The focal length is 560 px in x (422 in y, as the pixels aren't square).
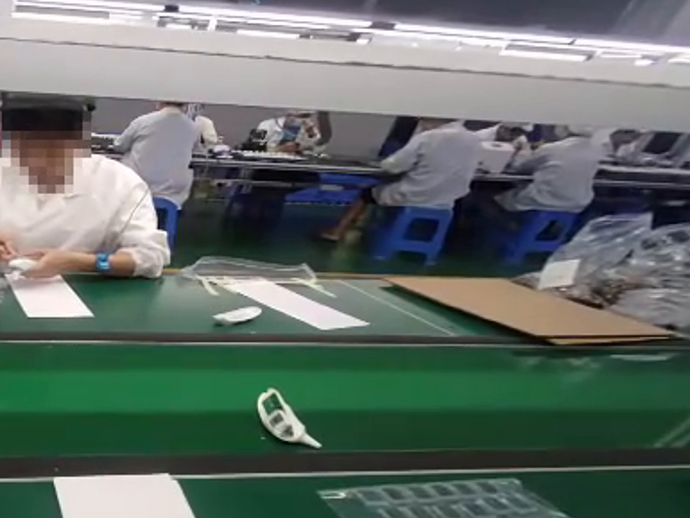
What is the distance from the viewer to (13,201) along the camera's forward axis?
3.600 feet

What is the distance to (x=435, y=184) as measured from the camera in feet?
16.137

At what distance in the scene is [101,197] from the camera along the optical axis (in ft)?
3.712

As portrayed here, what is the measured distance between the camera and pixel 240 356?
1.135 m
